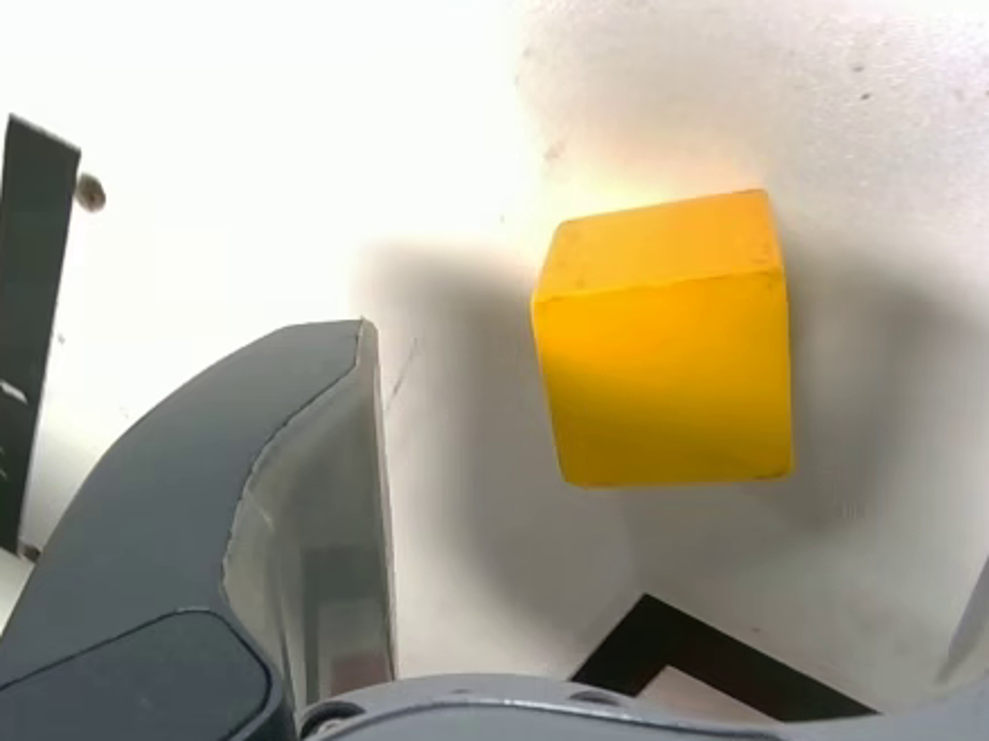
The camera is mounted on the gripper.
**Would the cube at (665, 338) go between two walls 1.7 cm apart?**
No.

